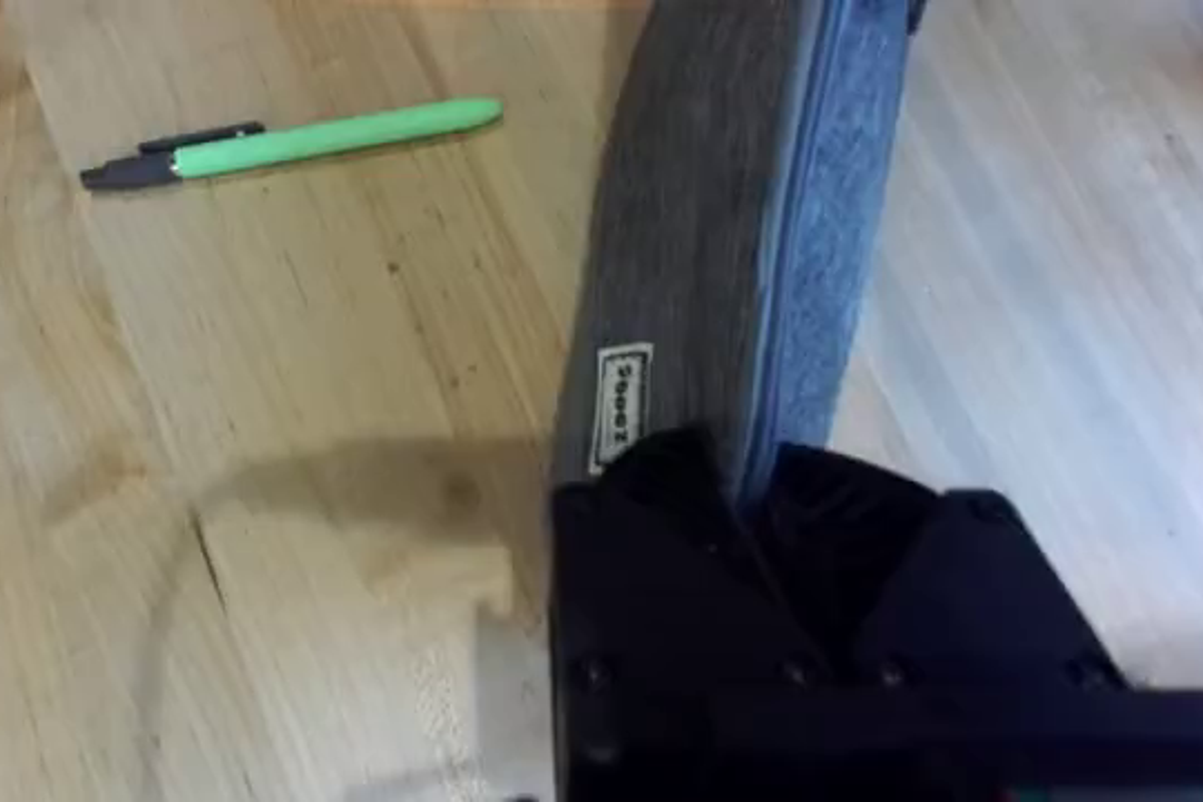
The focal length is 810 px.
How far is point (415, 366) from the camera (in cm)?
27.7
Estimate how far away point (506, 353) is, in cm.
27.8
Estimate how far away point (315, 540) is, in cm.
26.9
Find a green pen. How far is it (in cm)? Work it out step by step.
Position in the image: (214, 152)
Edge pixels: (80, 176), (497, 101)
Size in the image = √((497 - 80)² + (176 - 101)²) = 424 px
Actual size ≈ 14.8 cm
Distance = focal length · actual size / size in the image = 810 · 14.8 / 424 = 28.3 cm
